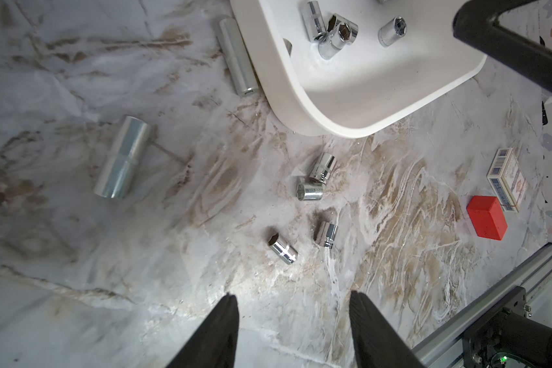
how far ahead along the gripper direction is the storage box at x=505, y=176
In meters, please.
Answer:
That'd be 0.246 meters.
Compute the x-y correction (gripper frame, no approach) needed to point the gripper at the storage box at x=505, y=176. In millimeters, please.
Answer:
Go 330 millimeters right and 61 millimeters down.
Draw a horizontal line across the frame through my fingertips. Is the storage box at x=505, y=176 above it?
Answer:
Yes.
